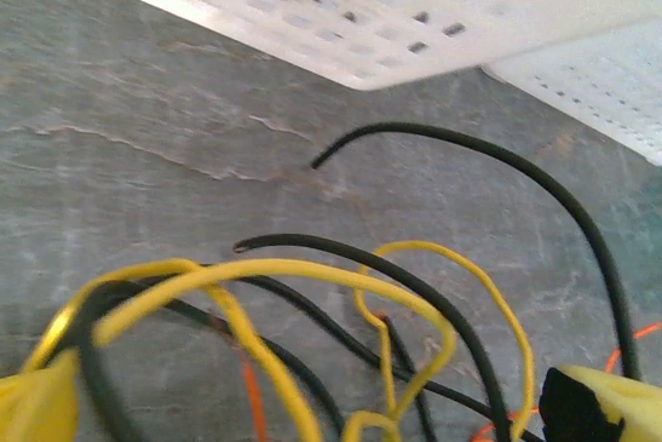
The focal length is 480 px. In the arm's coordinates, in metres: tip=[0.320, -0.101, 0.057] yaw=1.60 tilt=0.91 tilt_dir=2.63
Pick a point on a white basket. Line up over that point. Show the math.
White basket: at (368, 5)
Going straight down, the gripper lands at: (214, 382)
Error right in the image ≈ 0.008 m
Error up in the image ≈ 0.085 m
Image right, in the arm's axes = (cos(yaw), sin(yaw)) = (cos(1.60), sin(1.60)) = (-0.029, 1.000)
Image up, in the arm's axes = (-sin(yaw), cos(yaw)) = (-1.000, -0.029)
Move = error right × image right + error up × image up = 0.008 × (-0.029, 1.000) + 0.085 × (-1.000, -0.029) = (-0.085, 0.006) m
New position = tip + move = (0.320, -0.101) + (-0.085, 0.006) = (0.235, -0.095) m
Length of the move = √((-0.085)² + 0.006²) = 0.085 m
Already lined up (within 0.02 m)? 0.085 ≥ 0.02, so no
